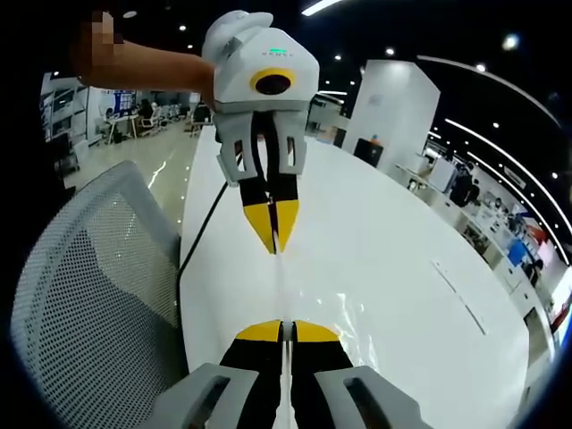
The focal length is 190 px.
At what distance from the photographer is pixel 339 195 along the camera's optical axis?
61.0cm

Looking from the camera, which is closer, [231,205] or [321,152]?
[231,205]

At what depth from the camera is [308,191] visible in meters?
0.57

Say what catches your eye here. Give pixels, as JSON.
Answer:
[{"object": "white mesh chair", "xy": [85, 295]}]

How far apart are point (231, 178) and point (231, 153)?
21 millimetres

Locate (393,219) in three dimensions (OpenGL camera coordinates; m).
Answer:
(0.371, 0.029, -0.572)

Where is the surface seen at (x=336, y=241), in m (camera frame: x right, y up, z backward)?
(0.107, -0.030, -0.390)

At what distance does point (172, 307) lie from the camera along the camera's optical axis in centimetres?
21.7

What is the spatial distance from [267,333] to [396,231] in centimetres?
54.3

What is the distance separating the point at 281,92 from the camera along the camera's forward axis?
0.11 meters

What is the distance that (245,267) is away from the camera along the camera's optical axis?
0.926 ft

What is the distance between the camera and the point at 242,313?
22.0cm

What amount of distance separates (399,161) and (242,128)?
2.95 m

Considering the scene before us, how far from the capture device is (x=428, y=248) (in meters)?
0.48

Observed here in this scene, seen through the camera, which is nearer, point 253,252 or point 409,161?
point 253,252

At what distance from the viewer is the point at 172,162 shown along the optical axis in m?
2.56

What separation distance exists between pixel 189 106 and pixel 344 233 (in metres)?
5.72
